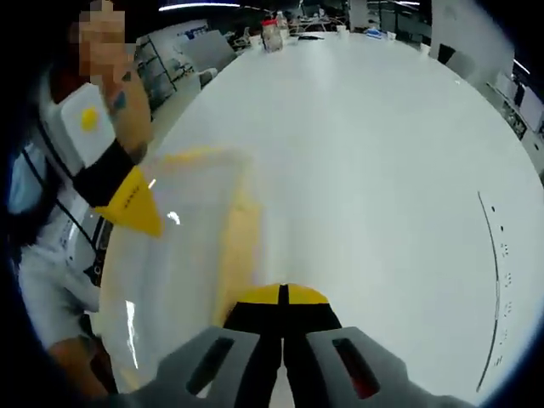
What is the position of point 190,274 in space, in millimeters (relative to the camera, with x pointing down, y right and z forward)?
(72, -98, 166)

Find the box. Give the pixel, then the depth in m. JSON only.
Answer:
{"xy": [183, 255], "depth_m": 0.178}

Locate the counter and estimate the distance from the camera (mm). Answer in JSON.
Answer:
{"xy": [382, 170], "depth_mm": 184}

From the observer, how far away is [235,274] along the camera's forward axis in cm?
15.9

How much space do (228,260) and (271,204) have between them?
7.4 centimetres

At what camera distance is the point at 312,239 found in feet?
0.53

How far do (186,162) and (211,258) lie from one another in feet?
0.58

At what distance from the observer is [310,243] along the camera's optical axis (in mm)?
161

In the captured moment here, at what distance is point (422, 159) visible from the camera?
0.18 metres

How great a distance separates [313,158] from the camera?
0.21 meters

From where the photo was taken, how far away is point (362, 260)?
14.4 cm

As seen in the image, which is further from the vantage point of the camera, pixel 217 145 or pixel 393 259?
pixel 217 145

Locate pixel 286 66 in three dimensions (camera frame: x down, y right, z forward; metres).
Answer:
(-0.426, 0.012, 0.418)

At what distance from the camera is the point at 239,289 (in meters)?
0.15

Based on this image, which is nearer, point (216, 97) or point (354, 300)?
point (354, 300)

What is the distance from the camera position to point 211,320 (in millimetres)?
139

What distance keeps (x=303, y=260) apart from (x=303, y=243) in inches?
0.64

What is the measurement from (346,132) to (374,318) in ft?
0.75

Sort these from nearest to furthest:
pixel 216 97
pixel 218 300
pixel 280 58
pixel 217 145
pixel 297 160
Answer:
1. pixel 218 300
2. pixel 297 160
3. pixel 217 145
4. pixel 216 97
5. pixel 280 58
